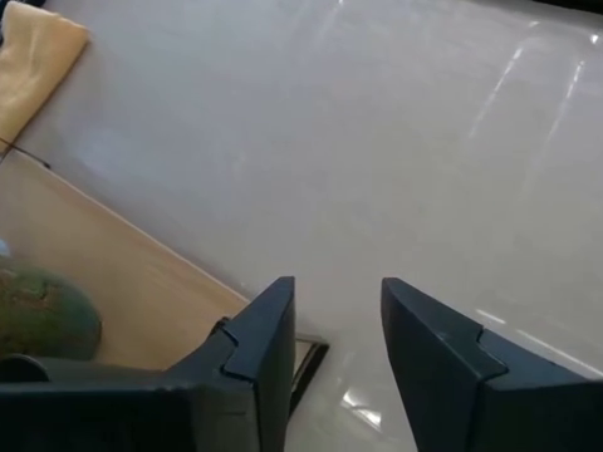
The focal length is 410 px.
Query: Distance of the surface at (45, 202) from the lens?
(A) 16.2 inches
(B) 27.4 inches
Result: (A) 16.2 inches
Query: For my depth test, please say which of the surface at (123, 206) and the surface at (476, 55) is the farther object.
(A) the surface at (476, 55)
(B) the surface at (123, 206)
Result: (B) the surface at (123, 206)
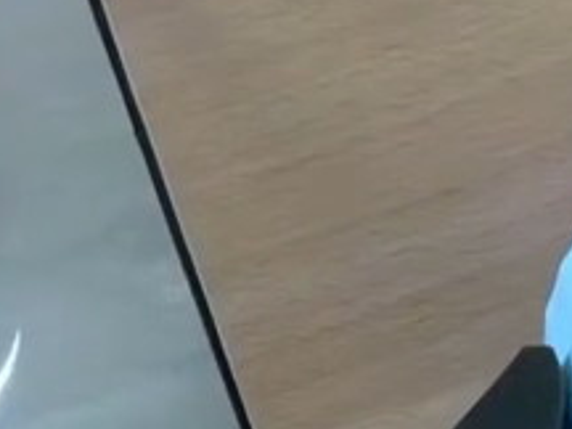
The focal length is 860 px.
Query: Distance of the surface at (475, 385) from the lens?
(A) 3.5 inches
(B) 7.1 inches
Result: (B) 7.1 inches
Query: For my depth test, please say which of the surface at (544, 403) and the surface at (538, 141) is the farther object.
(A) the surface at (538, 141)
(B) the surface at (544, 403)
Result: (A) the surface at (538, 141)
